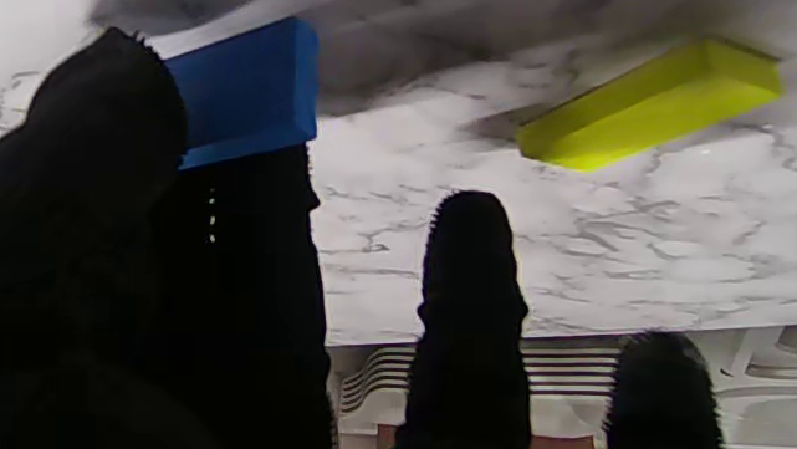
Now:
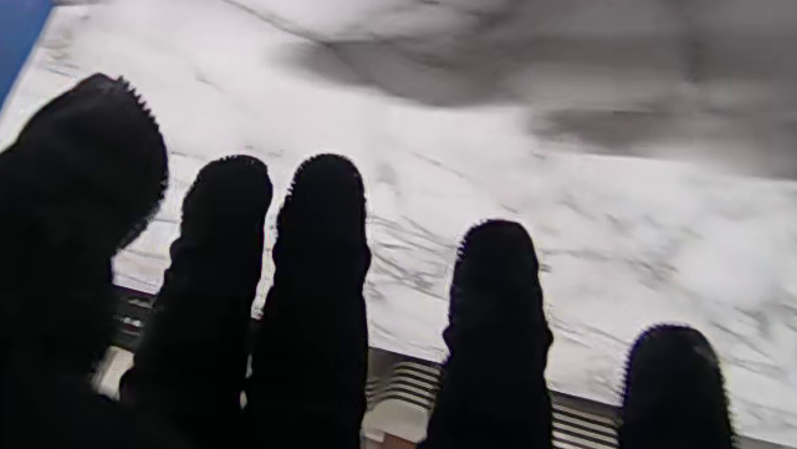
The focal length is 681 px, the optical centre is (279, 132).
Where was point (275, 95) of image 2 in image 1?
hidden
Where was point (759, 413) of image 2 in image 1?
[688, 309]
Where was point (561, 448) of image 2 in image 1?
[539, 390]
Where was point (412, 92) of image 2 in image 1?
hidden
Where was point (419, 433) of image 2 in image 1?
[410, 415]
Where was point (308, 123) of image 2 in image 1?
hidden
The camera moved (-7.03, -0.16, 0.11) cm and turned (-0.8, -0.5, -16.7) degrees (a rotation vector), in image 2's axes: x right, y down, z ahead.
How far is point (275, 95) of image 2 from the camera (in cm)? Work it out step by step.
Match in image 1: hidden, so can't triangulate
Depth: about 18.7 cm
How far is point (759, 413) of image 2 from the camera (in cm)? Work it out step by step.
Match in image 1: (688, 309)
Lens distortion: small
With the camera's turn undone = (688, 309) rotated by (0.8, 0.5, 16.7) degrees = (627, 411)
Parallax in x = 627 - 759 = -132 px
Pixels from centre = 627 - 279 = 348 px
Depth = (focal length * move right - pixels from centre * move ahead) / parallax = (681 * (-7.03) - 348 * 0.11) / (-132) = (-4787.43 - 38.28) / (-132) = -4825.71 / (-132) = 36.6 cm
